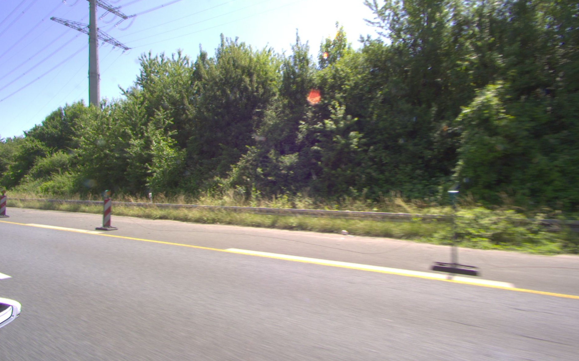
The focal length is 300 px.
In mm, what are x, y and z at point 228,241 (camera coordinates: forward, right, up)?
(8953, -1830, -1745)

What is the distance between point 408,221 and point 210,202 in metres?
9.45

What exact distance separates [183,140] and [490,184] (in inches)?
871

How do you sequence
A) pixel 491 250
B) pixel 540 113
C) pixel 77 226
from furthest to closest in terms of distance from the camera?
pixel 77 226 > pixel 540 113 > pixel 491 250

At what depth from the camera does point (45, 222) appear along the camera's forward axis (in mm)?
13976

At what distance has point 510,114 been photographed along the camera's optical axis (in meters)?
11.1

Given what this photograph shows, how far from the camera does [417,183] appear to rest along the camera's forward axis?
13.2m

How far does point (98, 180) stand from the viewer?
26.7 metres

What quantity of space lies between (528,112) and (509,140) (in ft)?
4.27

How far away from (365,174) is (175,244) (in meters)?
9.16

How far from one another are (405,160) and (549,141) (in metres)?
5.16

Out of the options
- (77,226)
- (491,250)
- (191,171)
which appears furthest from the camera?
(191,171)

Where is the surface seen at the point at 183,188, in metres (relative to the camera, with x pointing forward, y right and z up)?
(21.03, -7.42, -0.53)

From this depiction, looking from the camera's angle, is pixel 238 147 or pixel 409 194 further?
pixel 238 147

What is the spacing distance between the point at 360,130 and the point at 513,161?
6.95m

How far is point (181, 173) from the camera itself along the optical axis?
2230 cm

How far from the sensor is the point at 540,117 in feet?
36.3

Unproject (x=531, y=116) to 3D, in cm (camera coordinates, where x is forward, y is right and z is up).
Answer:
(1132, 898, 227)

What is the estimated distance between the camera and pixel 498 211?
1081cm

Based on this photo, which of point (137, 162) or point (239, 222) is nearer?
point (239, 222)

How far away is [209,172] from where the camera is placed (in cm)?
2044

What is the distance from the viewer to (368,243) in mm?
8910
